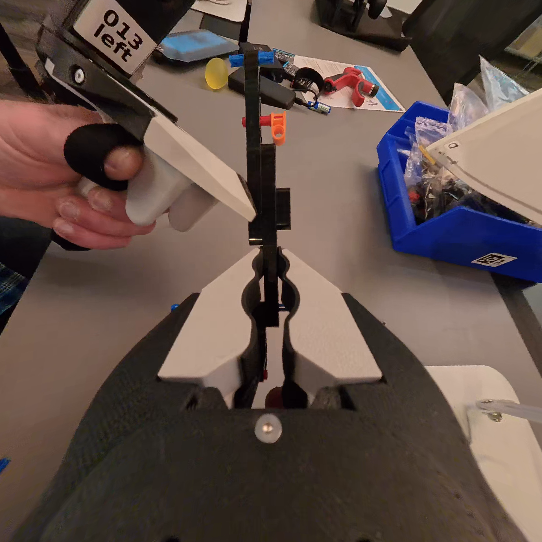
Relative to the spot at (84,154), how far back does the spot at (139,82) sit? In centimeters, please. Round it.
27

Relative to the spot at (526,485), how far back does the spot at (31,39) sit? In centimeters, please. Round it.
123

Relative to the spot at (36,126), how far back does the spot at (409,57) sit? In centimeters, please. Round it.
65

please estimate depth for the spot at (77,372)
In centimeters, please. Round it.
19

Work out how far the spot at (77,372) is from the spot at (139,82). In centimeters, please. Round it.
45

